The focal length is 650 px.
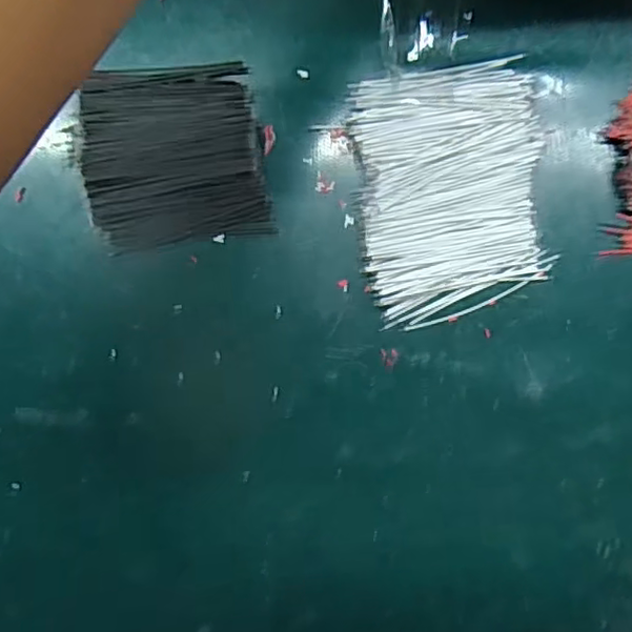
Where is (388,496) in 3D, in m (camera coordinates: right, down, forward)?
(0.037, 0.092, 0.326)

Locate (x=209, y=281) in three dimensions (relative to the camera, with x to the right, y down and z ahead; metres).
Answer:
(-0.053, -0.017, 0.332)

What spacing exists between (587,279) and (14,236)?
286mm

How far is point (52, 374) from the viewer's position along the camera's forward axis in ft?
1.080

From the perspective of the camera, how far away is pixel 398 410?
12.91 inches

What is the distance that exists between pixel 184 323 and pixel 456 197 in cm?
15.0

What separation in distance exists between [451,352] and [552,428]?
65mm

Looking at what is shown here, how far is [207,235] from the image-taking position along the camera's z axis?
13.02 inches

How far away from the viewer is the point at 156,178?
0.326m

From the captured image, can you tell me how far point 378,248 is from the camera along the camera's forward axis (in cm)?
32.7

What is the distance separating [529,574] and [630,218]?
0.615 feet

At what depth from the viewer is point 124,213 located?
32.8 cm

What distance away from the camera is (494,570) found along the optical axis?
322mm

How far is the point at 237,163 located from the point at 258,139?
0.051 feet

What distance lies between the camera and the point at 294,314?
331 mm

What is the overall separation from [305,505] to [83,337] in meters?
0.140

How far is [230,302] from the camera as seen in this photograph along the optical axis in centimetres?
33.2

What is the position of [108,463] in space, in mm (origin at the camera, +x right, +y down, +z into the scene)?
(-105, 75, 331)
